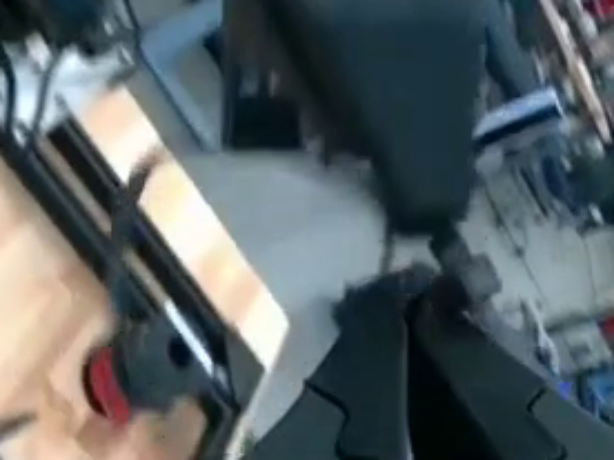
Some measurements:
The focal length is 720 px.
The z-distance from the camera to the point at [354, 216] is 122.8 inches.
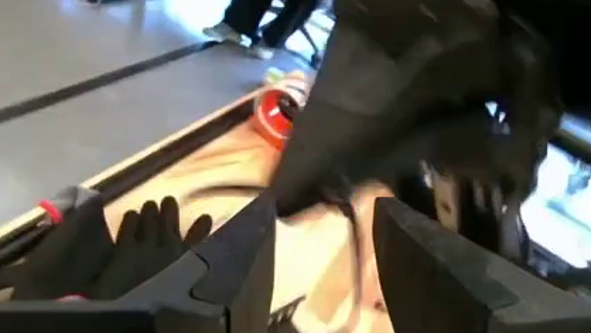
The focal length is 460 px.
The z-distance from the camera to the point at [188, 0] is 134.9 inches.
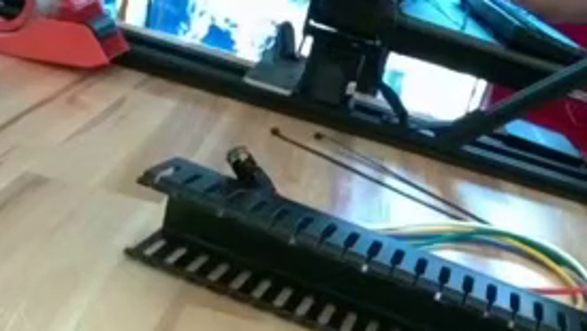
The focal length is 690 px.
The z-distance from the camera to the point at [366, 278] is 16.0 inches.
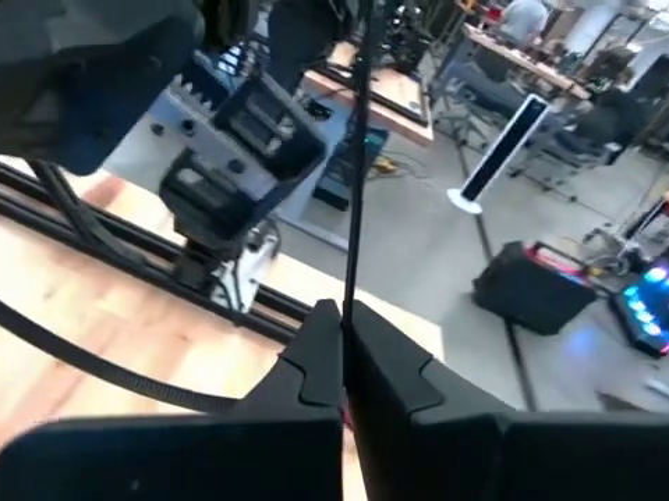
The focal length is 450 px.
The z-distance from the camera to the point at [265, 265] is 26.7 inches.
